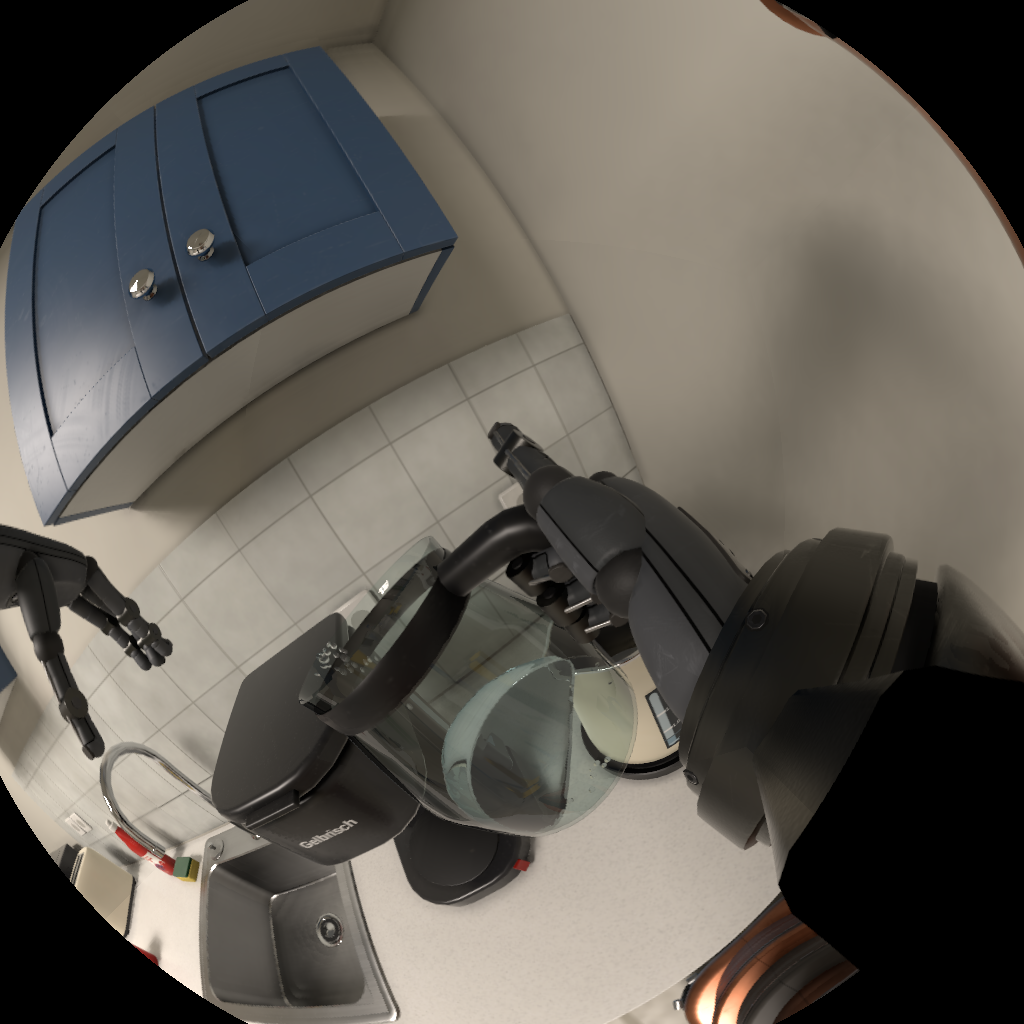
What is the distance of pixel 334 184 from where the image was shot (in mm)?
234

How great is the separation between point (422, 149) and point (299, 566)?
870 mm

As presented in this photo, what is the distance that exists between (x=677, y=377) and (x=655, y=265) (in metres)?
0.201

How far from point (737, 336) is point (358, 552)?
67.2cm

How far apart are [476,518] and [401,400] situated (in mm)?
234

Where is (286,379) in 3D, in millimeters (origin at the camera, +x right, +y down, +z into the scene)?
(-346, -203, 428)

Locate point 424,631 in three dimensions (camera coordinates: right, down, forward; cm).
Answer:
(-2.9, 4.0, 10.9)

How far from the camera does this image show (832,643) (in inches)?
1.08

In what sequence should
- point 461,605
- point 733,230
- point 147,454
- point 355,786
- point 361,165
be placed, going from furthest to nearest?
point 733,230 > point 147,454 > point 361,165 > point 355,786 > point 461,605

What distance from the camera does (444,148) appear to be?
0.449 metres

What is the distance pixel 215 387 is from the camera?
0.281m

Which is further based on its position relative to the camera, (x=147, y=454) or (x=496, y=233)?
(x=496, y=233)

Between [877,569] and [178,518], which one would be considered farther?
[178,518]

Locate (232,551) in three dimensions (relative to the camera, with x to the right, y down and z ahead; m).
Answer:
(-0.431, 0.061, 0.412)

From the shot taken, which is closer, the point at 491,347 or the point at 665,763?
the point at 665,763

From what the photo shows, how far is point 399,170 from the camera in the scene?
256mm

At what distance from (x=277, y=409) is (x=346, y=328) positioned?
0.535ft

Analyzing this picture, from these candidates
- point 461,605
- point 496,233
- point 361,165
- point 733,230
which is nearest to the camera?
point 461,605

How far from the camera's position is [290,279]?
0.782ft

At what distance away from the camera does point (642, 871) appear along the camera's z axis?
203mm

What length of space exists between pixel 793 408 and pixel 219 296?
0.727 m

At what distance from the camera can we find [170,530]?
0.359 meters

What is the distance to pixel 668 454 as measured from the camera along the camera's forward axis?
664mm
